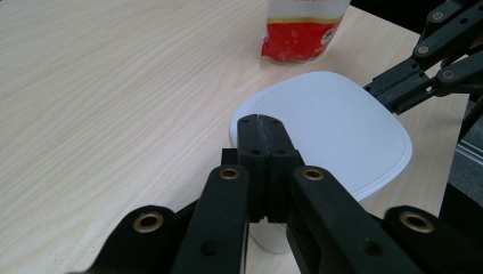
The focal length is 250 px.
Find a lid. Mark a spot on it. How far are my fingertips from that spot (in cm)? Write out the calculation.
Where the fingertips would meet: pixel (262, 153), depth: about 11.4 cm
Lid: pixel (351, 139), depth: about 11.2 cm
Forward = object depth - fingertip depth = 11.2 - 11.4 = -0.2 cm
Right of the fingertips: about 4.0 cm
Down from the fingertips: about -0.6 cm
Total distance = sqrt(forward^2 + right^2 + down^2) = sqrt((-0.2)^2 + 4.0^2 + (-0.6)^2) = 4.0 cm
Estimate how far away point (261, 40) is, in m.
0.353
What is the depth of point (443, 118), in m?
0.299
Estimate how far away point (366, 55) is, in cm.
35.6
